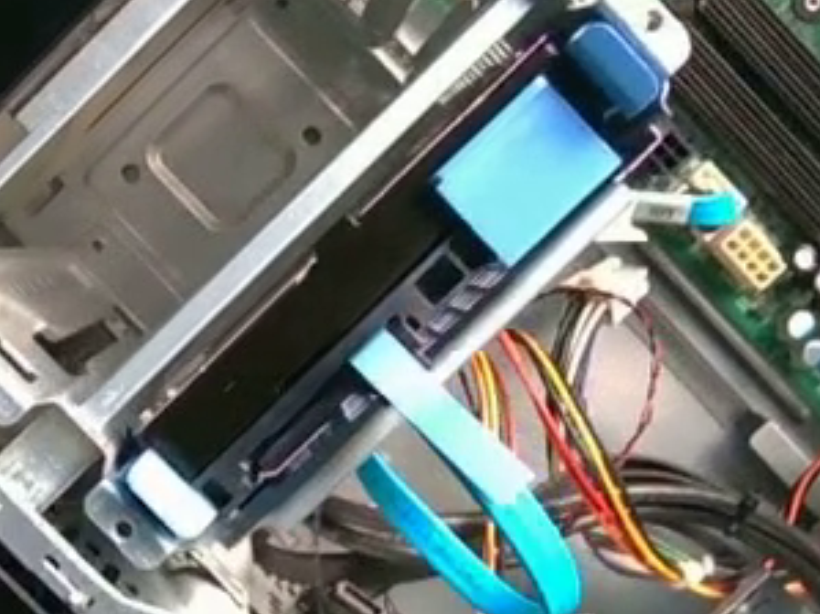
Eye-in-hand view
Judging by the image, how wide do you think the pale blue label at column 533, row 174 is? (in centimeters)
2.7 centimeters
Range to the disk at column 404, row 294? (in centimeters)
19.2 centimeters
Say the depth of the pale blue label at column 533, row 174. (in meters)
0.186 meters
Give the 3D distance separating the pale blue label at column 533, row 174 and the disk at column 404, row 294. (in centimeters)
3.0 centimeters
